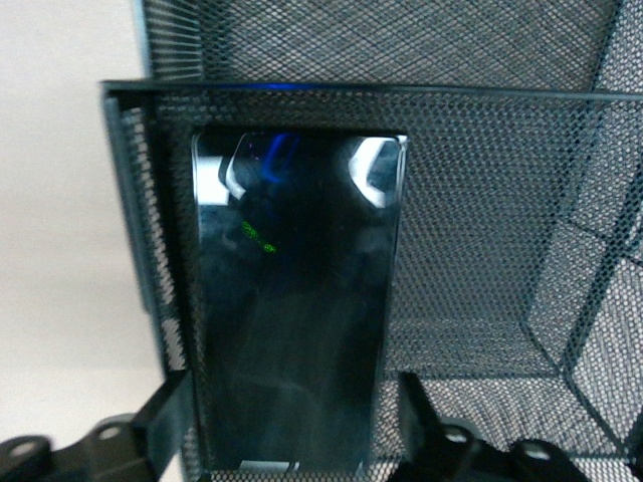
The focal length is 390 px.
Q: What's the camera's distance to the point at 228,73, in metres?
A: 0.243 metres
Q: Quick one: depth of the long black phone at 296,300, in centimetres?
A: 15.3 centimetres
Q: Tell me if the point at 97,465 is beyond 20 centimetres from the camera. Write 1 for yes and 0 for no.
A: 0
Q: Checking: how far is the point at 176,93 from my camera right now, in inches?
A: 4.5 inches
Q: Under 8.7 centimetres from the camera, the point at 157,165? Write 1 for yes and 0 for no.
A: 0
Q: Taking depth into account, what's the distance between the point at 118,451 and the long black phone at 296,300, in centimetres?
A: 7.5 centimetres
